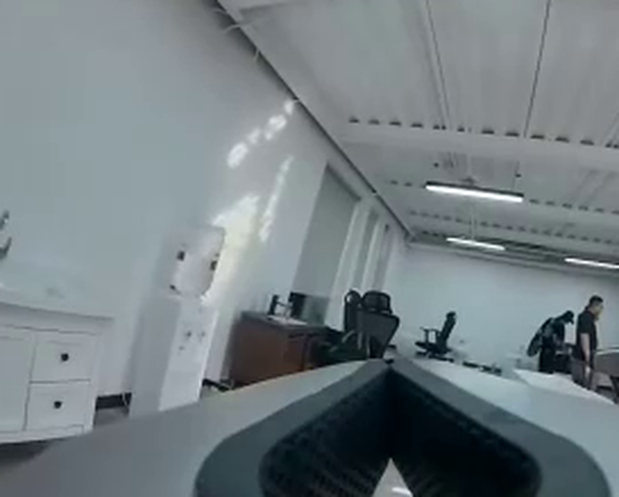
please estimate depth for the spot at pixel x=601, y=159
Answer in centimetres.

238.8

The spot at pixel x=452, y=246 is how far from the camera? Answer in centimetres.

512.3

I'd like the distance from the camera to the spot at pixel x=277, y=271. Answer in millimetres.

3597

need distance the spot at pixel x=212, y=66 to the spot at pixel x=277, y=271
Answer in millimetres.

2041

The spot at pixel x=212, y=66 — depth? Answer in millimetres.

2289

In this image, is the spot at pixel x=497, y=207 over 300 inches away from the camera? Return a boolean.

False

